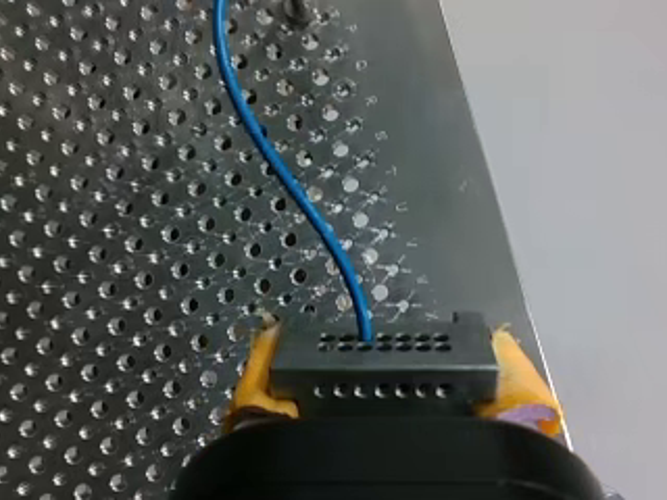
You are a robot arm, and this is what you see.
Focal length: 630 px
<question>Please report the distance between the lens and pixel 457,307. (Unit: cm)</question>
<answer>about 32 centimetres</answer>
<question>Tell me the distance between the camera and pixel 507,76. (Unit: cm)</question>
<answer>about 33 centimetres</answer>
<question>Can you measure pixel 315,294 to pixel 23,328, in cm?</question>
<answer>about 16 centimetres</answer>
